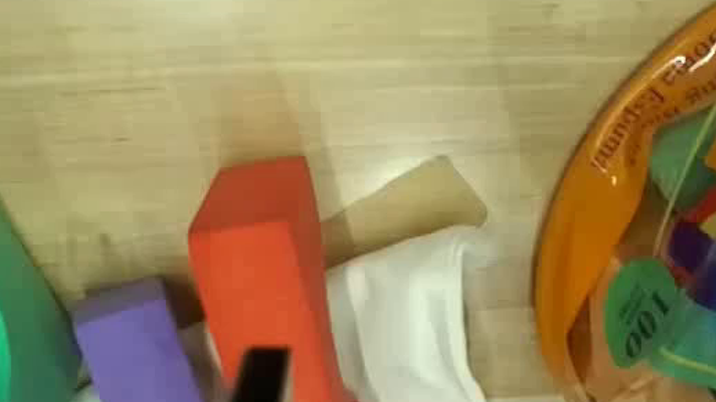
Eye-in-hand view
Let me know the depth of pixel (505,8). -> The depth is 38.2 cm.
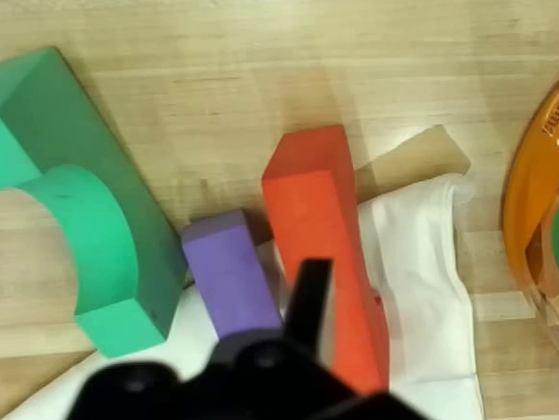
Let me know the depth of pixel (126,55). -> The depth is 39.3 cm.
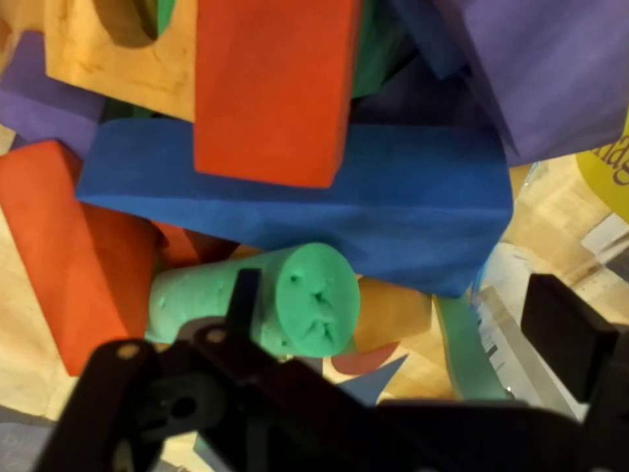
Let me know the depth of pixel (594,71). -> The depth is 13.7 cm.
